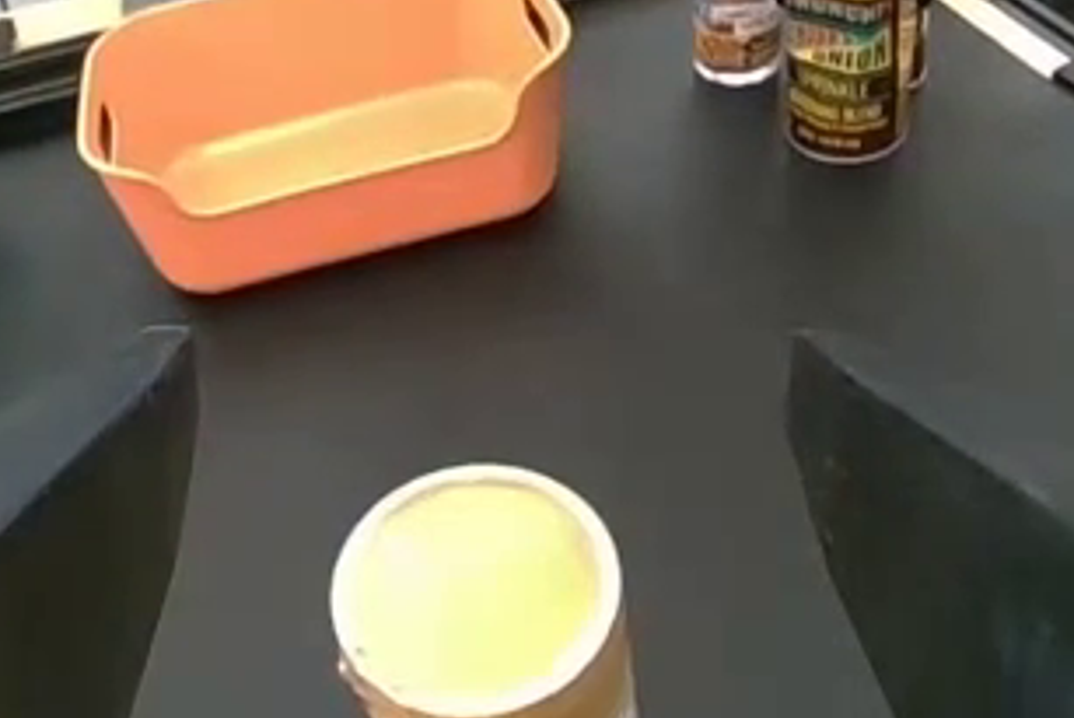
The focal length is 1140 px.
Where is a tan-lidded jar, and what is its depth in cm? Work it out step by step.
Location: (481, 614)
Opposite edges: (339, 661), (628, 629)
Apparent span = sqrt((628 - 339)**2 + (661 - 629)**2) = 291 px
True span ~ 5.7 cm
Distance from the camera = focal length * true span / apparent span = 1140 * 5.7 / 291 = 22.3 cm
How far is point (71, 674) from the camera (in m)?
0.076
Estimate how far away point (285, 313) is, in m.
0.480
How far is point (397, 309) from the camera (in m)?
0.470
